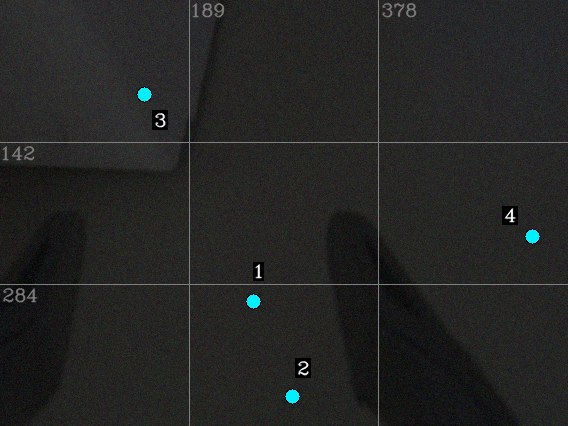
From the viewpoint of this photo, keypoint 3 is 29.8 cm away.
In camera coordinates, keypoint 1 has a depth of 33.7 cm.
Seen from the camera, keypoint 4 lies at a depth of 33.5 cm.
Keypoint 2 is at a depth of 31.3 cm.
